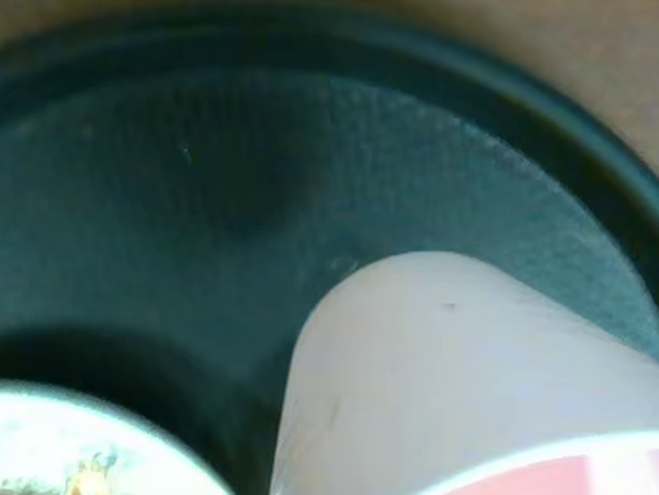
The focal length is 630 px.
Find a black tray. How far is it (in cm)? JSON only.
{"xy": [85, 227], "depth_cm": 20.0}
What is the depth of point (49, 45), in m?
0.18
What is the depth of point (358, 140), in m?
0.19
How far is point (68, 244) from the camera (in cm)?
20.1
